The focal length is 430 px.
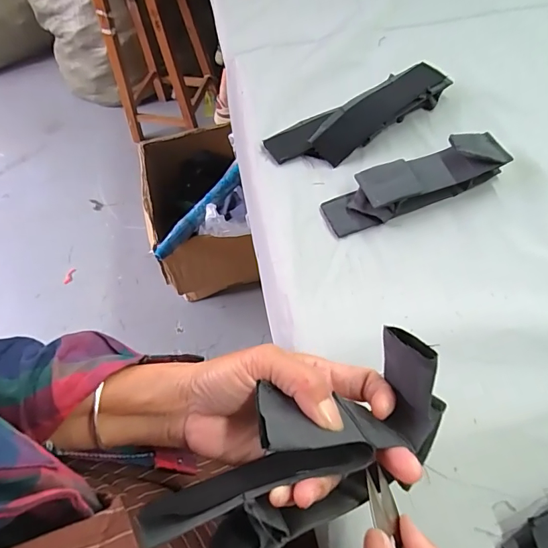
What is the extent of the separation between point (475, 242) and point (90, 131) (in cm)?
163.8

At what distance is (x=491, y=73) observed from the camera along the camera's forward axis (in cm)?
52.5

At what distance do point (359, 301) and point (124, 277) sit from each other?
1.14m

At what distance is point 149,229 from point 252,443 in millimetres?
841

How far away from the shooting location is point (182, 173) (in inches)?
51.52

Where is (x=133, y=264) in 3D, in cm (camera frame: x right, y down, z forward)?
(-44.1, -3.0, 135.8)

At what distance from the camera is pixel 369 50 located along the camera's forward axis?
23.07 inches

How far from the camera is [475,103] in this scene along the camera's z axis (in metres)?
0.51

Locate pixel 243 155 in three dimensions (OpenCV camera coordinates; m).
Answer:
(-0.035, -0.137, 0.491)

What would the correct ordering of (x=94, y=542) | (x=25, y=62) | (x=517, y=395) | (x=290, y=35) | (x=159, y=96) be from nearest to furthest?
(x=94, y=542) < (x=517, y=395) < (x=290, y=35) < (x=159, y=96) < (x=25, y=62)

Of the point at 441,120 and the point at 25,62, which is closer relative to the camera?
the point at 441,120

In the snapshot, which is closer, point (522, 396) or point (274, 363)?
point (274, 363)

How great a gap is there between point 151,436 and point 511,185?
16.14 inches

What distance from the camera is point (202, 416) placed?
0.26 m

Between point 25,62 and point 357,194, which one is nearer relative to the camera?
point 357,194

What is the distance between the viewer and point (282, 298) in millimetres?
390

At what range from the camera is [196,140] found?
126.3cm

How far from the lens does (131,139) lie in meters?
1.58

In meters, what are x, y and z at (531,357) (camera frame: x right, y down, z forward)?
(0.208, 0.067, 0.338)

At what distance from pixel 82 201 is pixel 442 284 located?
54.62 inches

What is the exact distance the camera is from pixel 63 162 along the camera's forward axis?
1.59 meters

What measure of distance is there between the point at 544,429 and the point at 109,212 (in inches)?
55.24

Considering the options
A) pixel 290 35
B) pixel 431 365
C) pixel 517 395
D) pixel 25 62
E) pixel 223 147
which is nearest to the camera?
pixel 431 365
